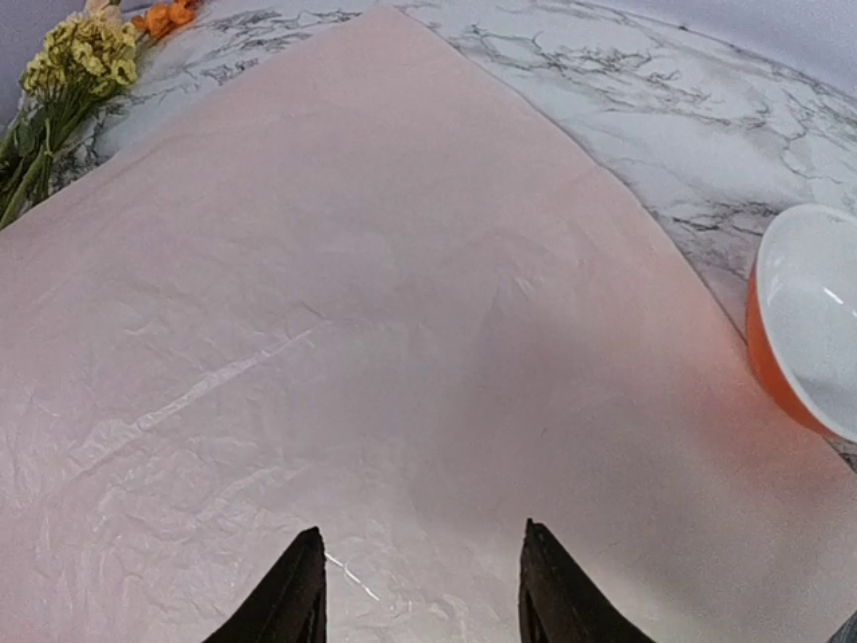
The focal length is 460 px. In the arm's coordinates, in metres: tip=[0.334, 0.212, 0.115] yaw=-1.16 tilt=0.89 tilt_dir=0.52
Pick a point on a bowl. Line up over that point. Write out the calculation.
Bowl: pixel (801, 288)
Where the gripper would land: (452, 534)
Gap right in the picture: about 0.191 m
Gap up in the picture: about 0.095 m
Picture right, in the arm's axes = (cos(yaw), sin(yaw)) = (cos(-1.16), sin(-1.16)) = (0.399, -0.917)
Picture up, in the arm's axes = (-sin(yaw), cos(yaw)) = (0.917, 0.399)
Move = gap right * picture right + gap up * picture up = 0.191 * (0.399, -0.917) + 0.095 * (0.917, 0.399) = (0.163, -0.137) m
Target = tip + move = (0.334, 0.212) + (0.163, -0.137) = (0.497, 0.075) m
Distance to move = sqrt(0.163^2 + (-0.137)^2) = 0.213 m
Lined up to begin with (within 0.02 m)? 0.213 >= 0.02, so no
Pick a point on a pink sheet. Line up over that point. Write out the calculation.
Pink sheet: pixel (358, 304)
Where the gripper would land: (452, 534)
Gap right in the picture: about -0.045 m
Gap up in the picture: about 0.115 m
Picture right, in the arm's axes = (cos(yaw), sin(yaw)) = (cos(-1.16), sin(-1.16)) = (0.399, -0.917)
Picture up, in the arm's axes = (-sin(yaw), cos(yaw)) = (0.917, 0.399)
Move = gap right * picture right + gap up * picture up = -0.045 * (0.399, -0.917) + 0.115 * (0.917, 0.399) = (0.088, 0.087) m
Target = tip + move = (0.334, 0.212) + (0.088, 0.087) = (0.422, 0.299) m
Distance to move = sqrt(0.088^2 + 0.087^2) = 0.124 m
Lined up to begin with (within 0.02 m)? 0.124 >= 0.02, so no
